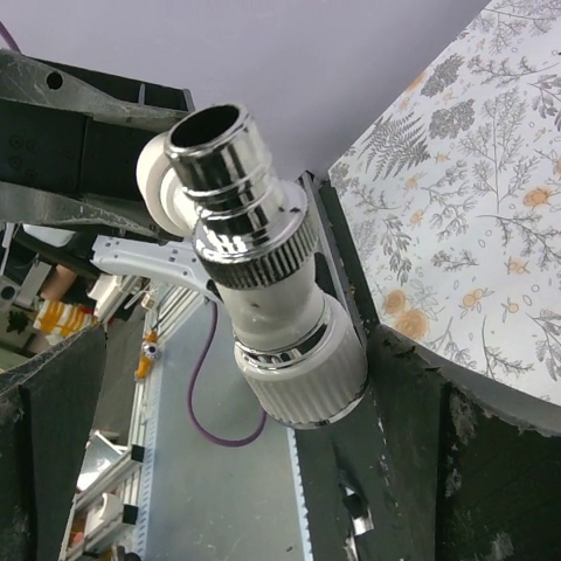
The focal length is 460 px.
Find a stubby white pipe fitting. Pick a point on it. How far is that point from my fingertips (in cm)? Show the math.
Where the fingertips would meet: pixel (234, 336), depth: about 14.9 cm
Stubby white pipe fitting: pixel (298, 351), depth: about 11.5 cm
Forward = object depth - fingertip depth = 11.5 - 14.9 = -3.4 cm
Right of the fingertips: about 1.7 cm
Down from the fingertips: about 0.0 cm
Distance = sqrt(forward^2 + right^2 + down^2) = sqrt((-3.4)^2 + 1.7^2 + 0.0^2) = 3.8 cm
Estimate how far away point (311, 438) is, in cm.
49.7
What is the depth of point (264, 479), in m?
0.54
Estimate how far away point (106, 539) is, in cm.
78.7
